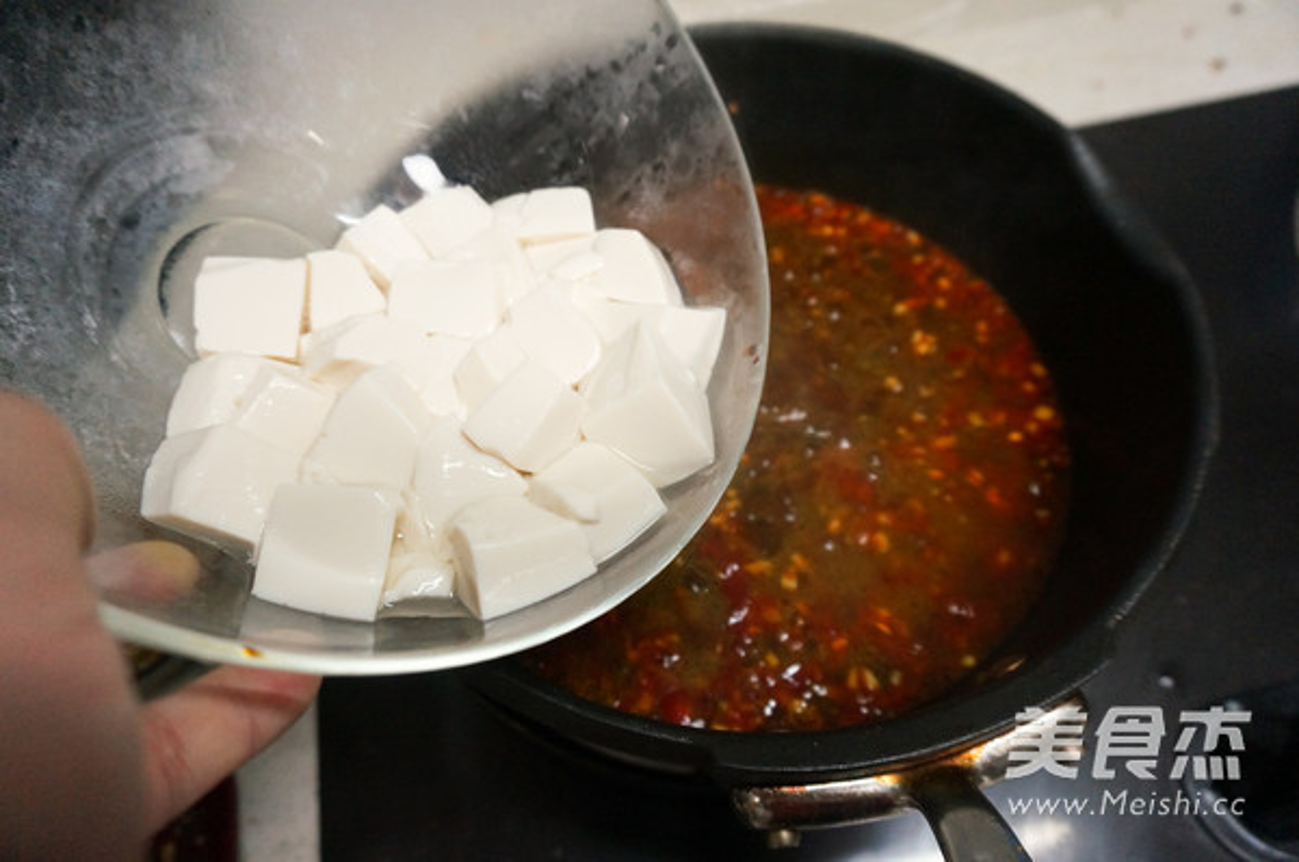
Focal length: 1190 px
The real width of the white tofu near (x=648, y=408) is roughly 0.033 meters.
